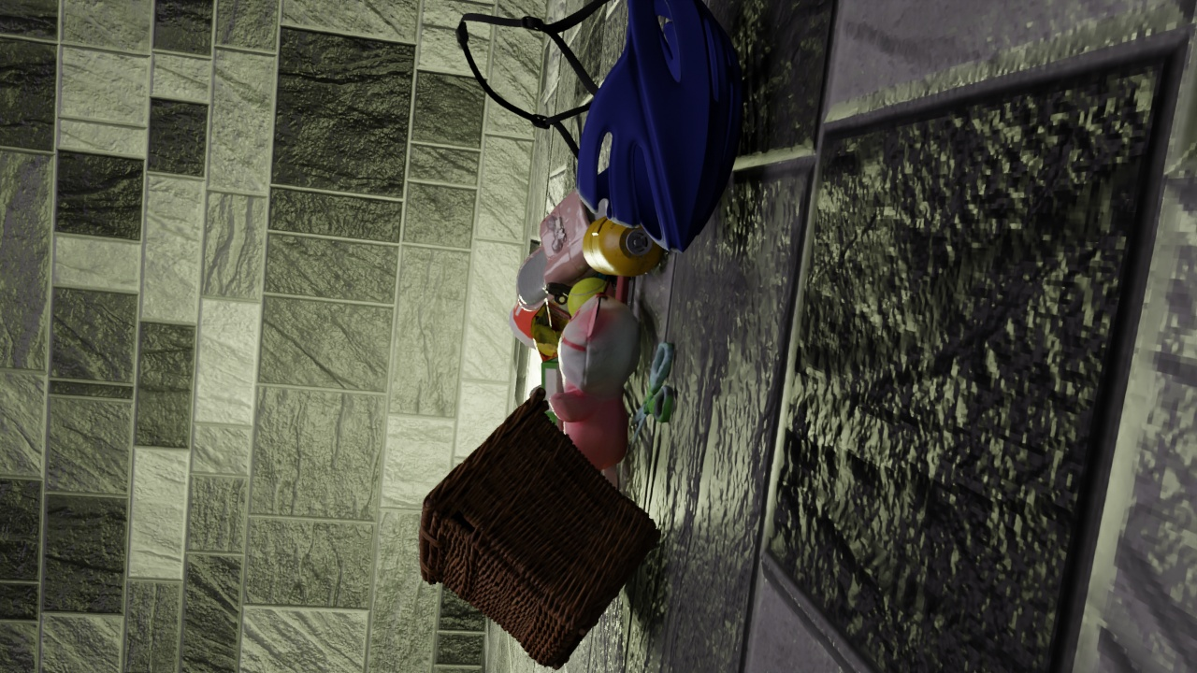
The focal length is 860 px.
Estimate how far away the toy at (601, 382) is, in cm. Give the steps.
Edge pixels: (605, 294), (586, 457)
Actual size ≈ 18.2 cm
Size in the image = √((605 - 586)² + (457 - 294)²) = 164 px
Distance from the camera = focal length × actual size / size in the image = 860 × 18.2 / 164 = 95.4 cm
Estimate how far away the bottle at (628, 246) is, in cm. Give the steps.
Edge pixels: (582, 250), (664, 251)
Actual size ≈ 8.9 cm
Size in the image = √((664 - 582)² + (251 - 250)²) = 82 px
Distance from the camera = focal length × actual size / size in the image = 860 × 8.9 / 82 = 93.3 cm
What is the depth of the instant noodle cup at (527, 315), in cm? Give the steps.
Edge pixels: (521, 342), (600, 275)
Actual size ≈ 16.4 cm
Size in the image = √((600 - 521)² + (342 - 275)²) = 104 px
Distance from the camera = focal length × actual size / size in the image = 860 × 16.4 / 104 = 135.6 cm
